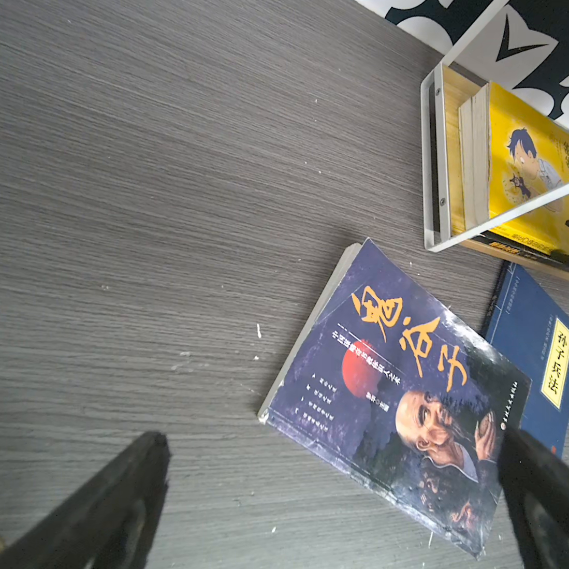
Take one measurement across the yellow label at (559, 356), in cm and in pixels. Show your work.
True size ≈ 8.8 cm
Endpoints: (550, 401), (565, 327)
Size in the image = √((565 − 550)² + (401 − 327)²) = 76 px
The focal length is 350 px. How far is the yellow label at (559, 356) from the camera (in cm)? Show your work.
Depth = focal length × true size ÷ size in the image = 350 × 8.8 ÷ 76 = 40.5 cm
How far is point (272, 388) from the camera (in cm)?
24.7
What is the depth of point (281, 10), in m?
0.358
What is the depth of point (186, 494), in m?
0.210
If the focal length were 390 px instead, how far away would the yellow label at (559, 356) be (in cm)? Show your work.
Depth = focal length × true size ÷ size in the image = 390 × 8.8 ÷ 76 = 45.2 cm
